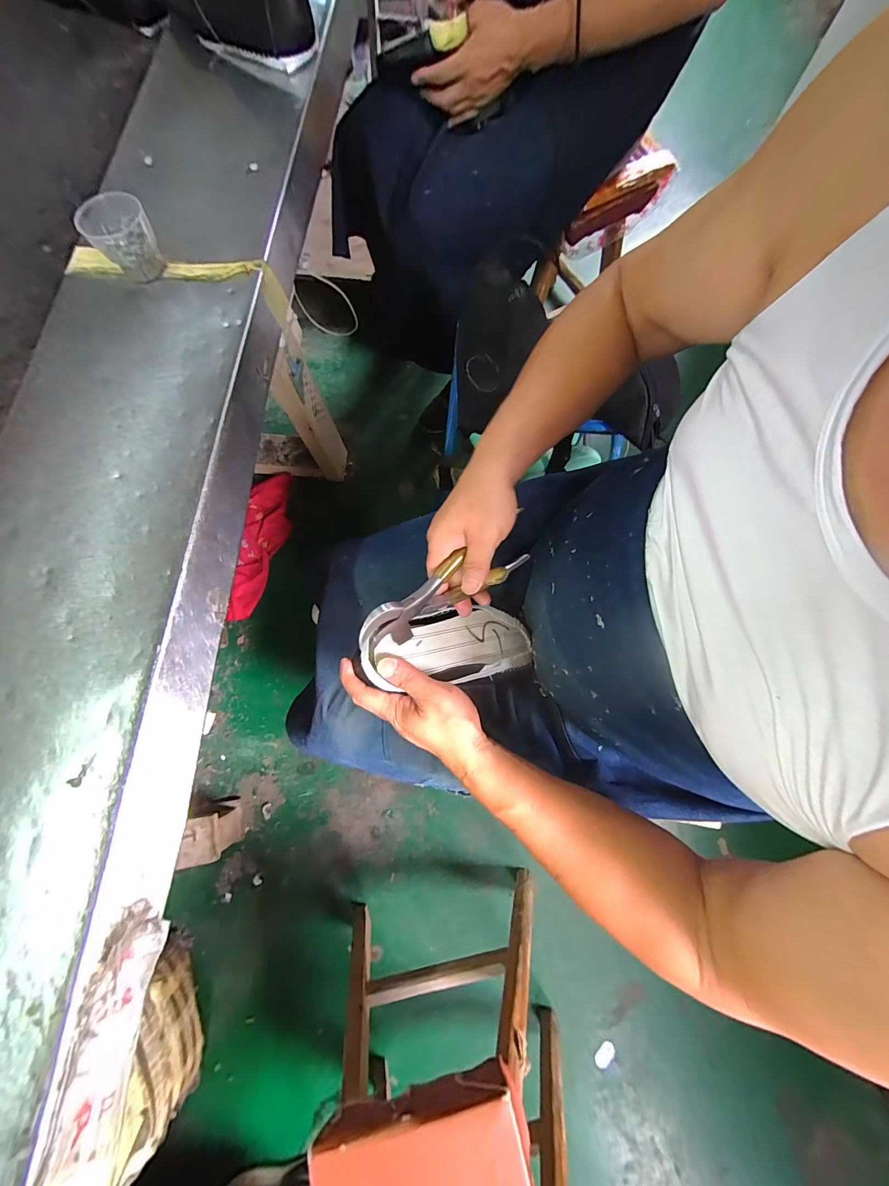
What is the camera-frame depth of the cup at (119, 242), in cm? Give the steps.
Edge pixels: (81, 204), (164, 270)
Physical size across the line of sight: about 11.1 cm
Size in the image = sqrt((164 - 81)^2 + (270 - 204)^2) = 106 px
Focal length: about 380 px
Distance = focal length * physical size / size in the image = 380 * 11.1 / 106 = 39.8 cm
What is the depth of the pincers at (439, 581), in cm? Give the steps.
Edge pixels: (390, 636), (525, 554)
Physical size across the line of sight: about 15.2 cm
Size in the image = sqrt((525 - 390)^2 + (636 - 554)^2) = 158 px
Distance = focal length * physical size / size in the image = 380 * 15.2 / 158 = 36.6 cm
